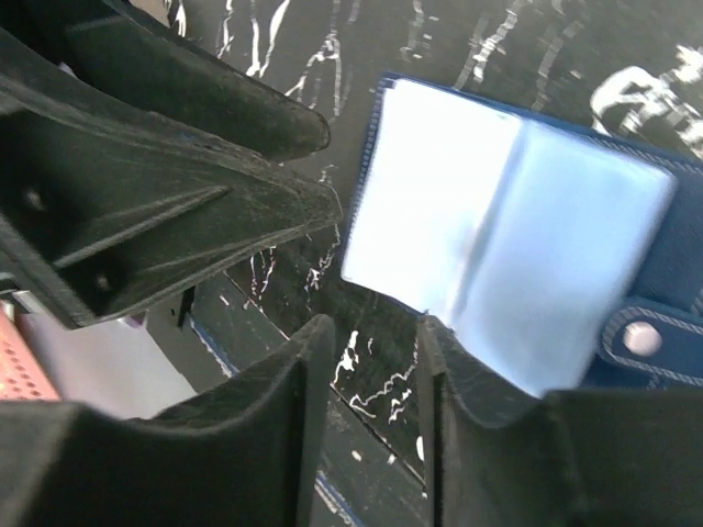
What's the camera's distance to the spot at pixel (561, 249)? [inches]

6.0 in

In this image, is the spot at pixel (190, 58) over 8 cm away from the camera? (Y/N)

Y

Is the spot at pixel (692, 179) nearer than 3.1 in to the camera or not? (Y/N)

N

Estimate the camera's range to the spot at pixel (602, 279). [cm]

14.1 cm

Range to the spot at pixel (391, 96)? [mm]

207 mm

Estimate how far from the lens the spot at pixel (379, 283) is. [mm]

226 mm

